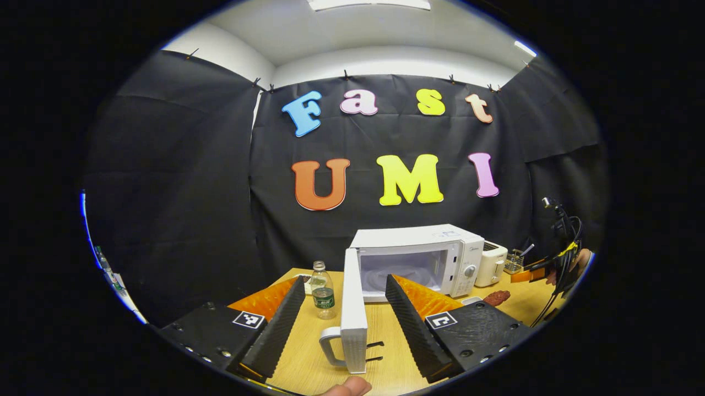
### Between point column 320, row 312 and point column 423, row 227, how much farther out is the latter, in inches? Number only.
10.3

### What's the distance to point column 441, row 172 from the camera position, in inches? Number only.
32.3

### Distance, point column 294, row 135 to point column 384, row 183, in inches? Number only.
22.8

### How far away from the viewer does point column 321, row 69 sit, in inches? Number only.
38.2

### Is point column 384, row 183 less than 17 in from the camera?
no

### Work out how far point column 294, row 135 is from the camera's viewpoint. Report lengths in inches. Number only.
35.2

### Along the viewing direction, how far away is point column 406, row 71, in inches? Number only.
35.3

